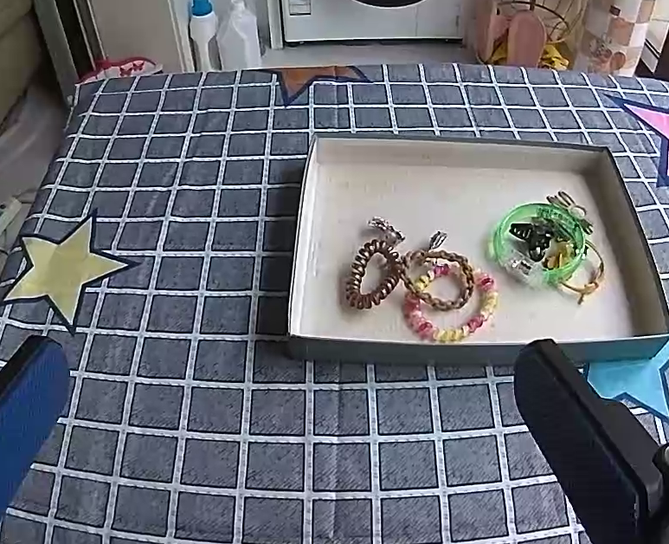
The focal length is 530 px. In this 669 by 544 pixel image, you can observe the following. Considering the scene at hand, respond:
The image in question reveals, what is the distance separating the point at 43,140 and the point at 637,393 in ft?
5.125

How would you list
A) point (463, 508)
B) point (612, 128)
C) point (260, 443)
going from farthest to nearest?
point (612, 128) > point (260, 443) > point (463, 508)

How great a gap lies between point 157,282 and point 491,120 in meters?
0.376

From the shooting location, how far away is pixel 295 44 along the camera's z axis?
1.601 metres

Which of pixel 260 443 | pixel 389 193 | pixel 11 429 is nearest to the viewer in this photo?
pixel 11 429

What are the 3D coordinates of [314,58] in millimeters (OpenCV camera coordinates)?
(-56, -661, 1570)

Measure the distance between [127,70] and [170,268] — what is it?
102.1 centimetres

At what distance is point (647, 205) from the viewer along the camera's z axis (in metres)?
0.464

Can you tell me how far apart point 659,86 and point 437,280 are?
0.461 meters

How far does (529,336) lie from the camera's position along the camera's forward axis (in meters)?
0.389

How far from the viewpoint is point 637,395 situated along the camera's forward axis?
0.357 metres

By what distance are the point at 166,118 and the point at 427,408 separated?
1.333 ft

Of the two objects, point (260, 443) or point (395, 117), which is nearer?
point (260, 443)

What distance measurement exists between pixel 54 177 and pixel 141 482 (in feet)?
1.092

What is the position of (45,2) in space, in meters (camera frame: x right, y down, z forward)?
(-0.753, -0.683, 1.112)

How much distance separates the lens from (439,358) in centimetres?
36.9

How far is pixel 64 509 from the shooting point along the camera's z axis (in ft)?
1.013

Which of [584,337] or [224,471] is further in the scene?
[584,337]

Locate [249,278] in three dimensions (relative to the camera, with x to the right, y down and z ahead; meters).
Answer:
(-0.068, 0.006, 0.427)

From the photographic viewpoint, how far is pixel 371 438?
350 mm

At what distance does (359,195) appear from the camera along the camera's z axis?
477 mm

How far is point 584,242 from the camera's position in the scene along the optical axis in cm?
41.4

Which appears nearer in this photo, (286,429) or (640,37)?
(286,429)
